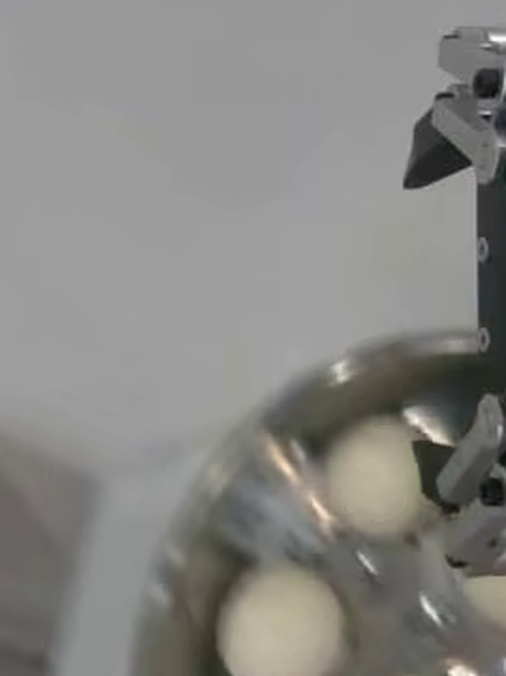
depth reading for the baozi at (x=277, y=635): 34.8 cm
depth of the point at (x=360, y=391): 39.8 cm
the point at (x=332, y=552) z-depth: 39.8 cm
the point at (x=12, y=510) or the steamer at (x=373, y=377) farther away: the point at (x=12, y=510)
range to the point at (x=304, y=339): 64.8 cm
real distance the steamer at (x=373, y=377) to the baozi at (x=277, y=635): 16.1 cm
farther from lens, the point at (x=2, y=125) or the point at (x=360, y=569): the point at (x=2, y=125)
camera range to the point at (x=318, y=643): 34.7 cm
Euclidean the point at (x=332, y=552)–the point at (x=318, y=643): 6.3 cm
